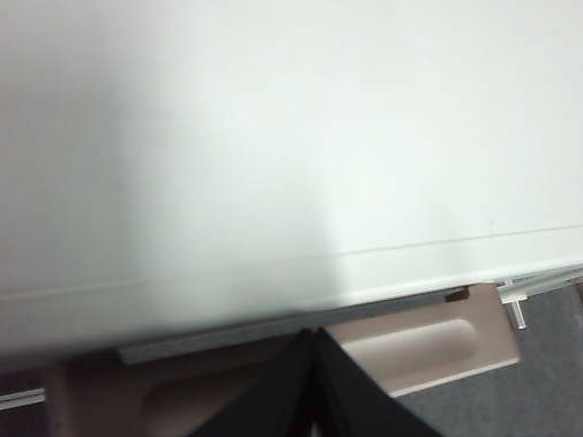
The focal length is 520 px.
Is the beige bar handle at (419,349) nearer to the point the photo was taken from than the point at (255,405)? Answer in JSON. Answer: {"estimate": false}
